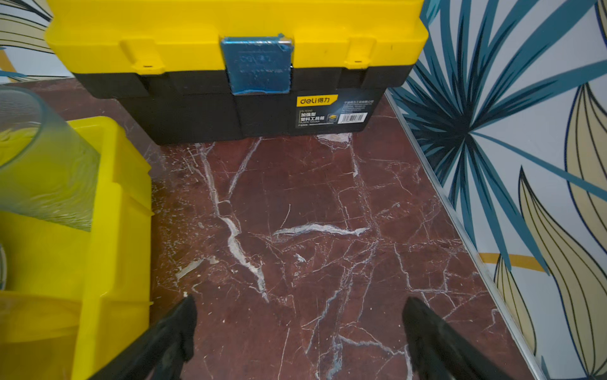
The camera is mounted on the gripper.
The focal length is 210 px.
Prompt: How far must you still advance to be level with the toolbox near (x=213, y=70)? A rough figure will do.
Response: 18 centimetres

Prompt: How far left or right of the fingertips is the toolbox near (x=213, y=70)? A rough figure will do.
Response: 8 centimetres left

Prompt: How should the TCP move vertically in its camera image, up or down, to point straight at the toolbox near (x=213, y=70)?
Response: Up

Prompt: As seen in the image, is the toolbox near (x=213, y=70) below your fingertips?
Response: No

